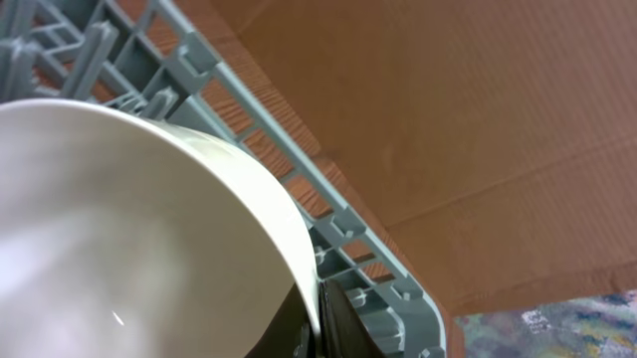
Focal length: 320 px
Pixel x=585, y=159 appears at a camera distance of 377 mm.
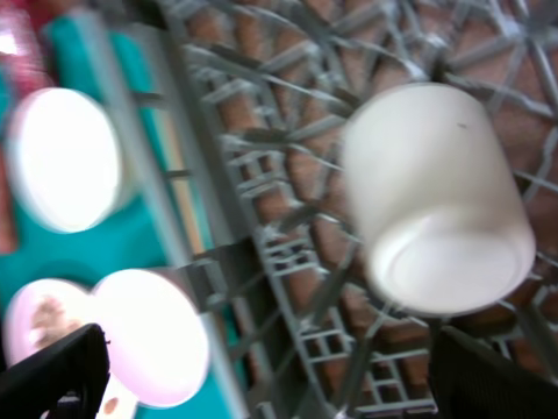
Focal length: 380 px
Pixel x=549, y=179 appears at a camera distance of 218 mm.
